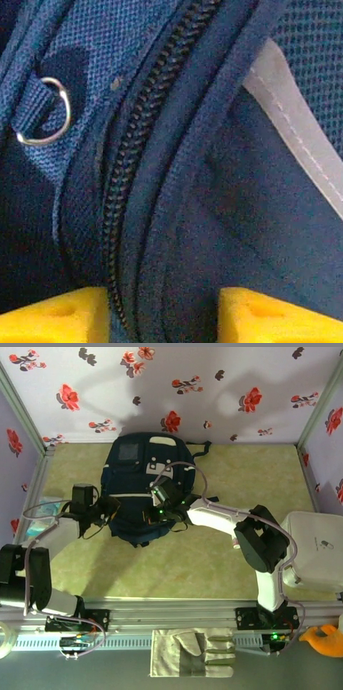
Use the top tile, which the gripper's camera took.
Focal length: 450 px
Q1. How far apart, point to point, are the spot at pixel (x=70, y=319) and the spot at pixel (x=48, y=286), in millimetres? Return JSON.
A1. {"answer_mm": 26}

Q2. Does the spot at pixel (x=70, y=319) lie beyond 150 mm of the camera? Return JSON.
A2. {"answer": false}

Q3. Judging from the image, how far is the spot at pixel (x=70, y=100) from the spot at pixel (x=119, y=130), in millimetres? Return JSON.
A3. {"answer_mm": 12}

